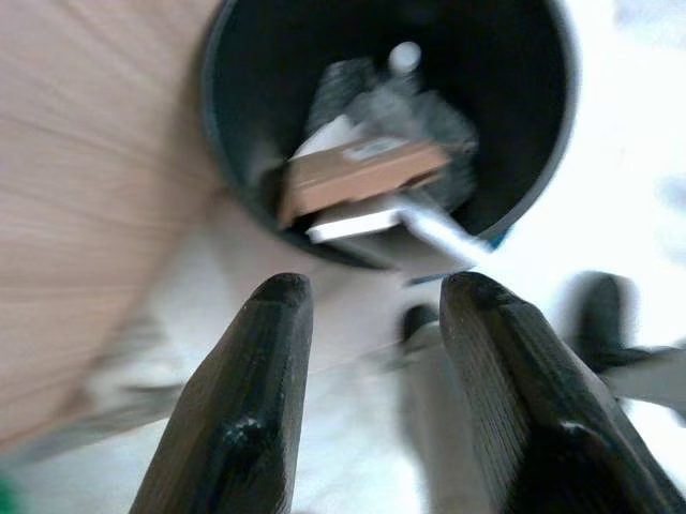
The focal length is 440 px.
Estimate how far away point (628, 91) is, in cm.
59.7
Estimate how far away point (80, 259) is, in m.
0.394
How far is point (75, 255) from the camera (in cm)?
38.3
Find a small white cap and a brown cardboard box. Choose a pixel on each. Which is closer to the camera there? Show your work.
Small white cap: at (403, 59), depth ≈ 47.2 cm
Brown cardboard box: at (366, 168), depth ≈ 32.0 cm
Depths: 32.0 < 47.2
Closer to the camera: brown cardboard box
